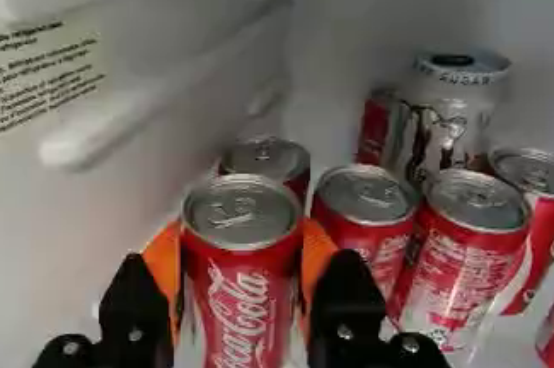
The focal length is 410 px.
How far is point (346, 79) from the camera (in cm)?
37.4
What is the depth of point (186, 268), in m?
0.16
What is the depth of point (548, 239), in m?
0.23
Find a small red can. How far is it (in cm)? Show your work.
Position in the image: (363, 205)
Endpoints: (330, 168), (405, 250)
Size in pixels = sqrt((405 - 330)**2 + (250 - 168)**2) = 111 px
True size ~ 6.1 cm
Distance from the camera = focal length * true size / size in pixels = 410 * 6.1 / 111 = 22.5 cm
